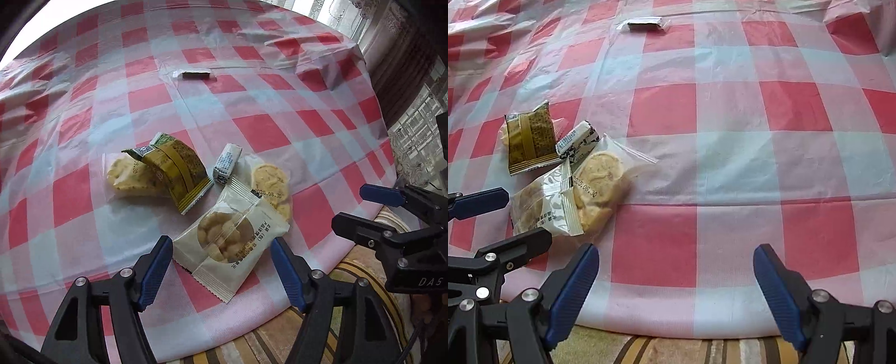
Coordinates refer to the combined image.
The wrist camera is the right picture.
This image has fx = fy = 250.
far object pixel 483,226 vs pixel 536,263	pixel 483,226
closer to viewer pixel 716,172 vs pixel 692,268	pixel 692,268
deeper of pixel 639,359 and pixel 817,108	pixel 817,108
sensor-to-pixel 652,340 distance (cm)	12.4
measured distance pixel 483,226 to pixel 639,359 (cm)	19.6
